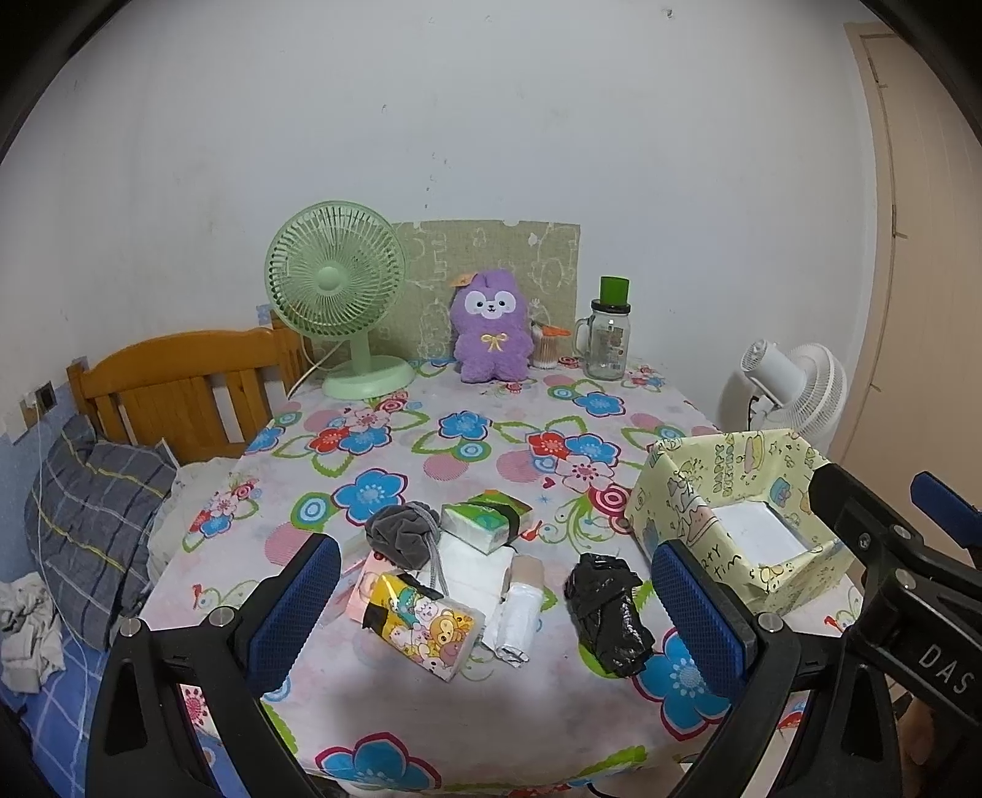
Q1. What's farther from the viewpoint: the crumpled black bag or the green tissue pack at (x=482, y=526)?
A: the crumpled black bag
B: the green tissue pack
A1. B

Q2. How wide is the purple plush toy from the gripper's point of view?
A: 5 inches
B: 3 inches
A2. A

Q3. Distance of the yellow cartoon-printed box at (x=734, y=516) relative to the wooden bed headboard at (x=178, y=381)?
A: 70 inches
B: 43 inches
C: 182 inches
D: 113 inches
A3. B

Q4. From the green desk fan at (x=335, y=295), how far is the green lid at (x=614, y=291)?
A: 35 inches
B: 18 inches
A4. B

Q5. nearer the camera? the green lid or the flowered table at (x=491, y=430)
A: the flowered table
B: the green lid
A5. A

